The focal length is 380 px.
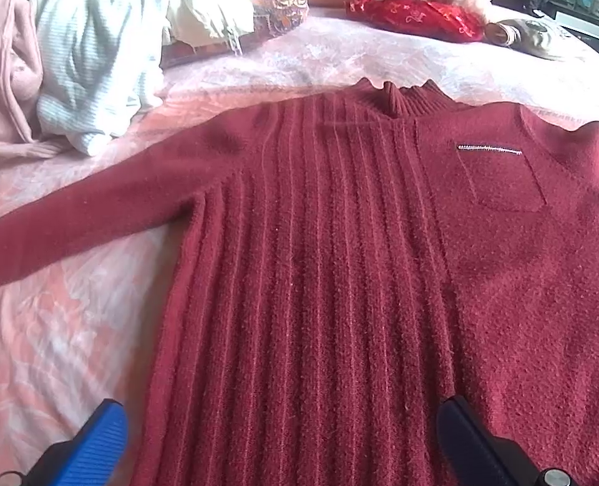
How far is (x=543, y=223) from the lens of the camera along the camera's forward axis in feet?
1.086

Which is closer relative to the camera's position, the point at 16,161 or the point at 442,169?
the point at 442,169

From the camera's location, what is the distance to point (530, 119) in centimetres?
44.0

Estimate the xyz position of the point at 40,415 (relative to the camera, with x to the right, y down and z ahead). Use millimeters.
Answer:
(-218, 139, 243)

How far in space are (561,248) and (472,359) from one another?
0.539ft

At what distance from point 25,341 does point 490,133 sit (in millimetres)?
565

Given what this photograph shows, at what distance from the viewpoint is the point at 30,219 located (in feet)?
1.297

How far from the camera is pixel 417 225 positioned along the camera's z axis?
1.113ft

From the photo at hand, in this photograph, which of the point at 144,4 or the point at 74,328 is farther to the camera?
the point at 144,4

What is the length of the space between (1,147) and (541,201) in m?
0.755

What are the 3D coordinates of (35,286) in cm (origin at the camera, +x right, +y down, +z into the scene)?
(-27.9, 3.9, 33.4)

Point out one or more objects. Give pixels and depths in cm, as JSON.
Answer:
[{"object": "dark red knitted sweater", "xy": [365, 315], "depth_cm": 28.0}]

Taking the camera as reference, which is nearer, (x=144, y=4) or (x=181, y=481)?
(x=181, y=481)

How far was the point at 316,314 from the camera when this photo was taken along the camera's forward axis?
283 mm

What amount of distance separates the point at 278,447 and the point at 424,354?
0.122 meters

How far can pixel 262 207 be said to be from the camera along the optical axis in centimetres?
35.7

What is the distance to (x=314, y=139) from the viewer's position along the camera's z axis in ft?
1.404

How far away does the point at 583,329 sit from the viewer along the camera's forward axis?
0.254 meters
